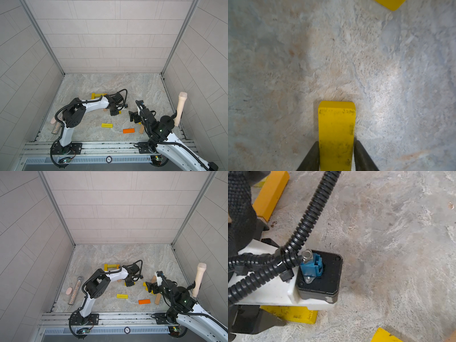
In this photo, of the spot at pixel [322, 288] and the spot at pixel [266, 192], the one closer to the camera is the spot at pixel [322, 288].
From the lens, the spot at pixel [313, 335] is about 27.8 cm away.
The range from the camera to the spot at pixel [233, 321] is 20.7 cm.
